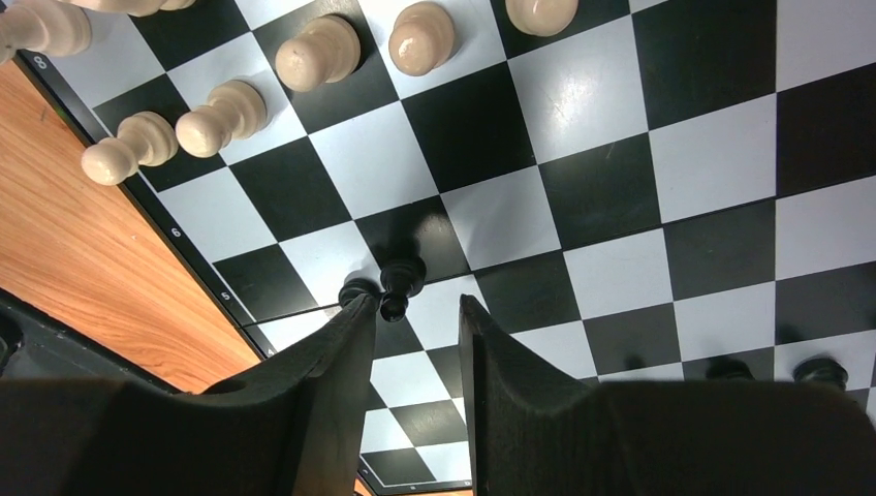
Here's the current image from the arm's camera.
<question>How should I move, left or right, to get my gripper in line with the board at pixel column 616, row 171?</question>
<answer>right</answer>
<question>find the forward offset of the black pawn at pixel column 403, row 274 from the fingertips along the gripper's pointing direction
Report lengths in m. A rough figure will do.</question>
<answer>about 0.01 m</answer>
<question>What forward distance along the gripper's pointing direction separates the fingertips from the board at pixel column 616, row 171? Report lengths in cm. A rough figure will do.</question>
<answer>about 2 cm</answer>
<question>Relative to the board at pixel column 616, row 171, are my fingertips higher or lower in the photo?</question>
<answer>lower</answer>
